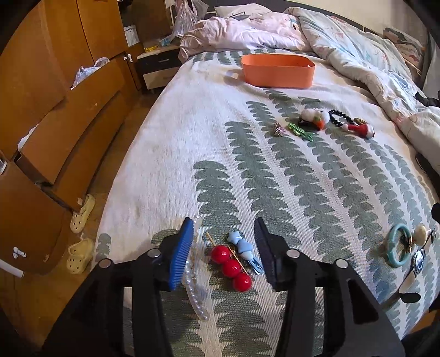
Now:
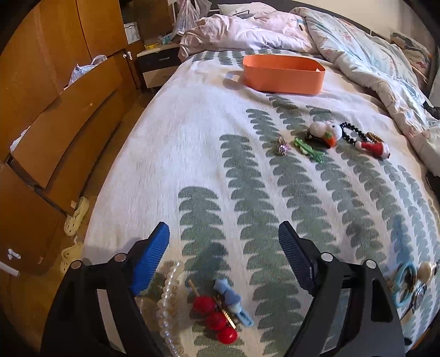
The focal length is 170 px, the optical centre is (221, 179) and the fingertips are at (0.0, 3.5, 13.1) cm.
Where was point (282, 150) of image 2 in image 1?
[278, 132]
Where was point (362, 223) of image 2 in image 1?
[352, 187]
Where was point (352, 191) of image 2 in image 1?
[340, 163]
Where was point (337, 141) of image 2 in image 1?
[326, 124]
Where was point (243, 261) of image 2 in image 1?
[251, 216]
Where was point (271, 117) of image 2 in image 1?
[267, 107]
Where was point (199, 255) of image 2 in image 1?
[214, 213]
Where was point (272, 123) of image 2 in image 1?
[269, 112]
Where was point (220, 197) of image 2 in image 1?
[228, 168]
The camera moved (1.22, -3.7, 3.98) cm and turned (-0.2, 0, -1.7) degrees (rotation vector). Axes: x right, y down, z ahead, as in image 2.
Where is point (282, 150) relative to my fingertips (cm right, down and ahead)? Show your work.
In image 1: (278, 132)
Lens distortion: too large to triangulate
Estimated depth ≈ 22.9 cm
Right of the camera ≈ 8.6 cm
Down from the camera ≈ -4.0 cm
Offset = (right, down, depth) - fingertips = (8.6, -4.0, 22.9) - (0.0, 3.5, 13.1) = (8.6, -7.5, 9.8) cm
Between the fingers? no
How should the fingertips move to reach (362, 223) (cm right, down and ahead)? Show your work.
In image 1: (352, 187)
Lens distortion: too large to triangulate
Estimated depth ≈ 15.0 cm
Right of the camera ≈ 17.4 cm
Down from the camera ≈ 5.4 cm
Offset = (right, down, depth) - fingertips = (17.4, 5.4, 15.0) - (0.0, 3.5, 13.1) = (17.4, 1.9, 1.9) cm
Between the fingers? no
